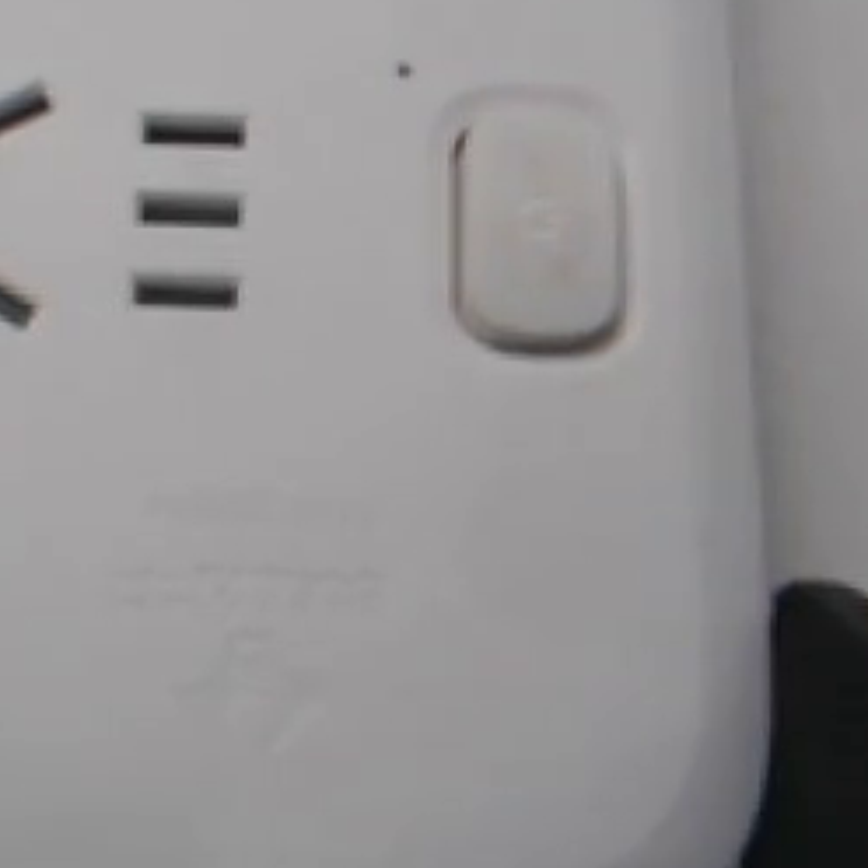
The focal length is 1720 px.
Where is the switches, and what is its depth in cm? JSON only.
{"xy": [533, 222], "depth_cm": 12.2}
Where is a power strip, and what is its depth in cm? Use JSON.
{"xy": [250, 432], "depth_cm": 11.6}
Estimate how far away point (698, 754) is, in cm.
9.1
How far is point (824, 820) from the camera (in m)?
0.085
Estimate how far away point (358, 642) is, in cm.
11.2
